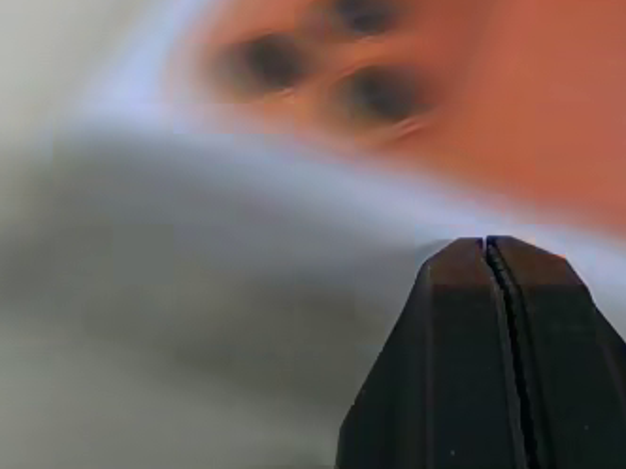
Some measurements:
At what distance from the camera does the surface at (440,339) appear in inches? 2.7
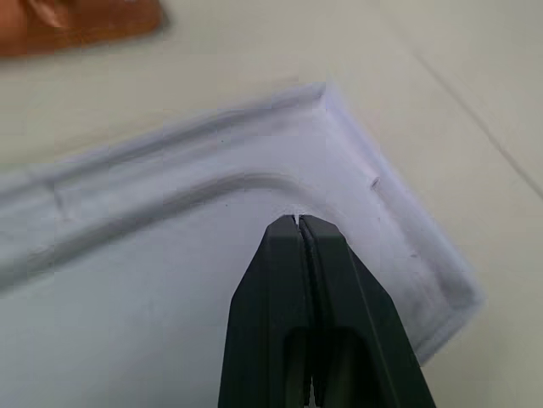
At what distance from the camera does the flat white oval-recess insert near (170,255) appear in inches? 3.7
